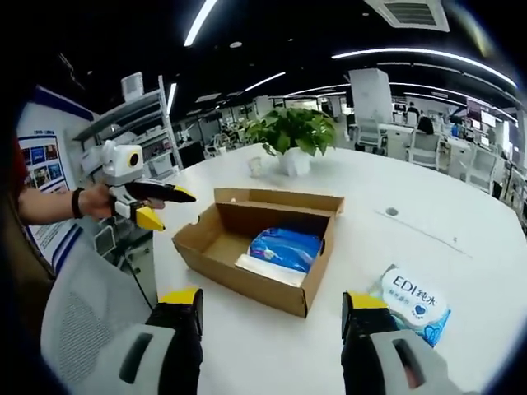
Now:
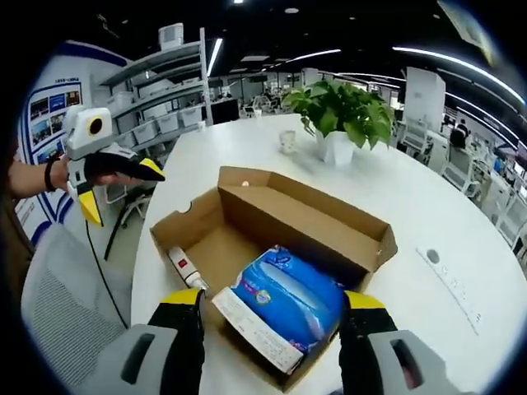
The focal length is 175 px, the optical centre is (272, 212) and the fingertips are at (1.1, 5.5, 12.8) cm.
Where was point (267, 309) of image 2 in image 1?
[273, 258]
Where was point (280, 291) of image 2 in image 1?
[278, 246]
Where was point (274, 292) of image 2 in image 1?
[274, 247]
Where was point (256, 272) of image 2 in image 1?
[259, 242]
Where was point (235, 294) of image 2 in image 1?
[249, 255]
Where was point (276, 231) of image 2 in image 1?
[263, 222]
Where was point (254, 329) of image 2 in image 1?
[269, 269]
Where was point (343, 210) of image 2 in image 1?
[309, 200]
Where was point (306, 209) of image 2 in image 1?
[282, 205]
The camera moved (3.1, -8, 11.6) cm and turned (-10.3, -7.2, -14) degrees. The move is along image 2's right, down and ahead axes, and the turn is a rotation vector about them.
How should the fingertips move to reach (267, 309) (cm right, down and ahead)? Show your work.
Match in image 1: (273, 258)
Lens distortion: too large to triangulate
Estimated depth ~ 17.5 cm
Right of the camera ~ -0.6 cm
Down from the camera ~ 10.9 cm
From the fingertips = (right, down, depth) - fingertips = (-0.6, 10.9, 17.5) - (1.1, 5.5, 12.8) = (-1.7, 5.4, 4.7) cm
Between the fingers? no
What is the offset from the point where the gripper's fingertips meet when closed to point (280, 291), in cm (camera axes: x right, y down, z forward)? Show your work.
Match in image 1: (278, 246)
Lens distortion: too large to triangulate
Estimated depth ~ 18.6 cm
Right of the camera ~ 0.9 cm
Down from the camera ~ 9.1 cm
From the fingertips = (right, down, depth) - fingertips = (0.9, 9.1, 18.6) - (1.1, 5.5, 12.8) = (-0.2, 3.6, 5.8) cm
Between the fingers? no
